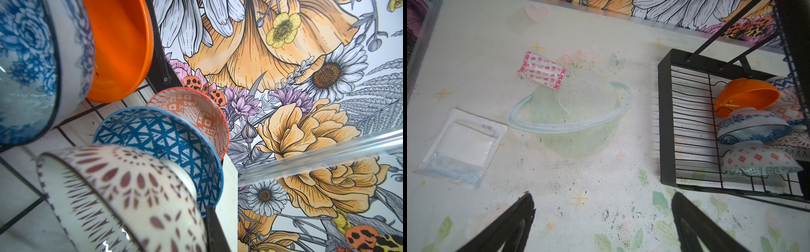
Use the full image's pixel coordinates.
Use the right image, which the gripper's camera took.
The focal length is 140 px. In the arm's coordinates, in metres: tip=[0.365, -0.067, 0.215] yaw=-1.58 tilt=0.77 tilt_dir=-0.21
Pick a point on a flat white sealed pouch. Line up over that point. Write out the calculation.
Flat white sealed pouch: at (461, 148)
Going straight down, the gripper lands at: (582, 178)
Gap right in the picture ≈ -0.216 m
Gap up in the picture ≈ 0.051 m
Picture right, in the arm's axes = (cos(yaw), sin(yaw)) = (cos(-1.58), sin(-1.58)) = (-0.009, -1.000)
Picture up, in the arm's axes = (-sin(yaw), cos(yaw)) = (1.000, -0.009)
Move = gap right × picture right + gap up × picture up = -0.216 × (-0.009, -1.000) + 0.051 × (1.000, -0.009) = (0.053, 0.216) m
Goal = tip + move = (0.365, -0.067) + (0.053, 0.216) = (0.418, 0.149) m
Length of the move = √(0.053² + 0.216²) = 0.222 m
Lined up before moving (within 0.02 m)? 0.222 ≥ 0.02, so no
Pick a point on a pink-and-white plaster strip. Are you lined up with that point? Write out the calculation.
Pink-and-white plaster strip: at (541, 71)
Going straight down, the gripper lands at: (582, 178)
Gap right in the picture ≈ -0.099 m
Gap up in the picture ≈ 0.213 m
Picture right, in the arm's axes = (cos(yaw), sin(yaw)) = (cos(-1.58), sin(-1.58)) = (-0.009, -1.000)
Picture up, in the arm's axes = (-sin(yaw), cos(yaw)) = (1.000, -0.009)
Move = gap right × picture right + gap up × picture up = -0.099 × (-0.009, -1.000) + 0.213 × (1.000, -0.009) = (0.214, 0.097) m
Goal = tip + move = (0.365, -0.067) + (0.214, 0.097) = (0.579, 0.030) m
Length of the move = √(0.214² + 0.097²) = 0.235 m
Lined up (within 0.02 m)? 0.235 ≥ 0.02, so no
